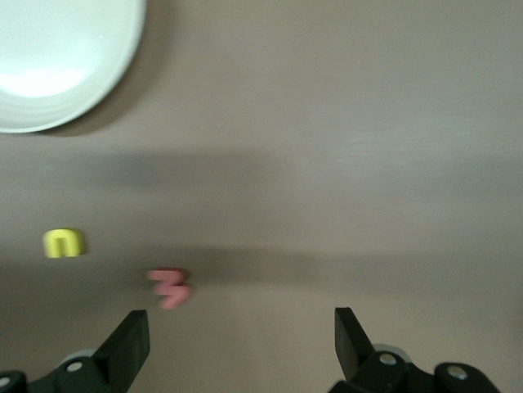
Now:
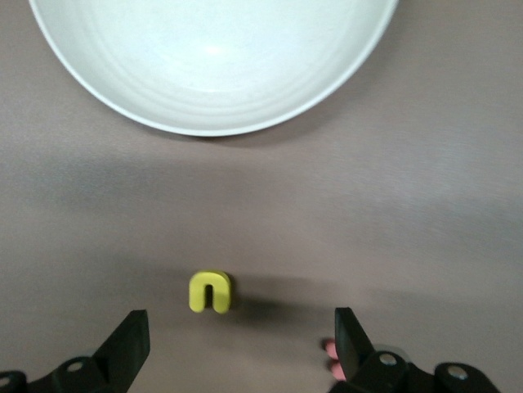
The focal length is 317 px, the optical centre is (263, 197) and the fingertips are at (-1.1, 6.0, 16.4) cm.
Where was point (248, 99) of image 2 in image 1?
[62, 101]
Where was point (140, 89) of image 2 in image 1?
out of view
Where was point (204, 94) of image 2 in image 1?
[32, 99]
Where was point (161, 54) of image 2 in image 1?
out of view
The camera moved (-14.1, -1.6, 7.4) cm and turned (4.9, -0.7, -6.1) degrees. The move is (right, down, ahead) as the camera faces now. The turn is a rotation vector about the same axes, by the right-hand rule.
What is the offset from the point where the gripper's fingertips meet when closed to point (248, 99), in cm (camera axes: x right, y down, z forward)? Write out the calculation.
Same point in image 1: (62, 101)
Lens distortion: small
Without the rotation = (62, 101) rotated by (-4.9, 0.7, 6.1) degrees = (82, 111)
Parallax in x = 82 − 248 = -166 px
Pixels from centre = 82 − 263 = -181 px
Depth = (focal length × move right − pixels from centre × move ahead) ÷ parallax = (317 × (-14.1) − (-181) × 7.4) ÷ (-166) = (-4469.7 − (-1339.4)) ÷ (-166) = -3130.3 ÷ (-166) = 18.9 cm
Right of the camera = (x − centre x) × depth ÷ focal length = (248 − 263) × 18.9 ÷ 317 = -0.9 cm
Down from the camera = (y − centre y) × depth ÷ focal length = (99 − 197) × 18.9 ÷ 317 = -5.8 cm
From the fingertips = (right, down, depth) − fingertips = (-0.9, -5.8, 18.9) − (-1.1, 6.0, 16.4) = (0.2, -11.8, 2.5) cm
Is that point where the fingertips would close? no
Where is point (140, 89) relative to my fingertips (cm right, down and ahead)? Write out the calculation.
Same point in image 1: out of view, so can't triangulate
Depth ≈ 18.1 cm
Right of the camera = (x − centre x) × depth ÷ focal length = (140 − 263) × 18.1 ÷ 317 = -7.0 cm
Down from the camera = (y − centre y) × depth ÷ focal length = (89 − 197) × 18.1 ÷ 317 = -6.2 cm
From the fingertips = (right, down, depth) − fingertips = (-7.0, -6.2, 18.1) − (-1.1, 6.0, 16.4) = (-5.9, -12.2, 1.7) cm
Is that point where the fingertips would close? no
